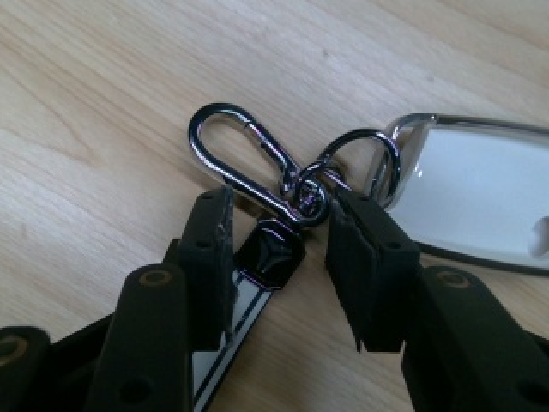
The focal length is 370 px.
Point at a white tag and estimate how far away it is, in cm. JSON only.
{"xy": [503, 201], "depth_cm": 11.4}
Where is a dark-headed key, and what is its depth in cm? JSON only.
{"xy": [266, 258], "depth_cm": 10.6}
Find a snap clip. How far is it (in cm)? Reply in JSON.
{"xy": [235, 155], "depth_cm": 11.2}
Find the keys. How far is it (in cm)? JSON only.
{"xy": [292, 201], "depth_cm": 9.8}
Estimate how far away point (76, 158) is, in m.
0.111
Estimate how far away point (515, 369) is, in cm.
5.0
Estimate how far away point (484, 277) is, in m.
0.117
